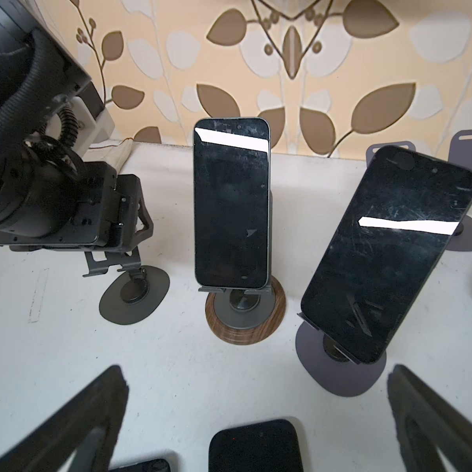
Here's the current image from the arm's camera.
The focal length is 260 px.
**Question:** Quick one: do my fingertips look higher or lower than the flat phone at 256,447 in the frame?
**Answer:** Higher

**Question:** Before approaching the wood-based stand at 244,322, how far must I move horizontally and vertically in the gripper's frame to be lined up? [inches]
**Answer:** Left: 0.4 in; down: 4.8 in

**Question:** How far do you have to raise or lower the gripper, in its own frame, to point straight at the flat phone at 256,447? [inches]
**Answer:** Down: 6.0 in

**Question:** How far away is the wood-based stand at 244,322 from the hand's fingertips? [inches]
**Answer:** Roughly 7.7 in

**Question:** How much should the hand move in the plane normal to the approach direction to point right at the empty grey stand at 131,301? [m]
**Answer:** Left: 0.154 m; down: 0.132 m

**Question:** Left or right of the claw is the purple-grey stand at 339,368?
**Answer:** Right

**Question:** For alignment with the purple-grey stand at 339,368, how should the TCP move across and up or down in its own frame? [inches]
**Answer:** Right: 3.1 in; down: 5.2 in

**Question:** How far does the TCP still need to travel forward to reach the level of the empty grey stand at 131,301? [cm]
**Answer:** Roughly 19.5 cm

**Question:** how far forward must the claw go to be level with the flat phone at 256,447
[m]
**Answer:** Roughly 0.056 m

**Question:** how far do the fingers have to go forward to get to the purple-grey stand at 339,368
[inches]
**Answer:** Roughly 4.3 in

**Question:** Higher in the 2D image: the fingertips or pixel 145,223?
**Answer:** Pixel 145,223

